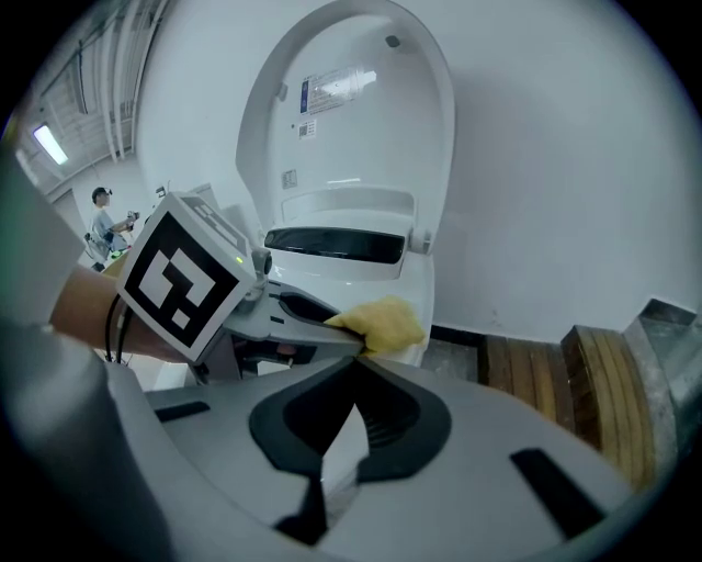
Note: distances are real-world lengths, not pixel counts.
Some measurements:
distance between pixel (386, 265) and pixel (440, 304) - 0.405 meters
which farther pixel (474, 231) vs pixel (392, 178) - pixel (474, 231)
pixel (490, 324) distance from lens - 0.476 meters
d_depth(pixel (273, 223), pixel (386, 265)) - 0.172 meters
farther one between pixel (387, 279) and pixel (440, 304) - pixel (440, 304)
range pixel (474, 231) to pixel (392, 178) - 0.277 meters
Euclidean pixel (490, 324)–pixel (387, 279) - 0.524 meters
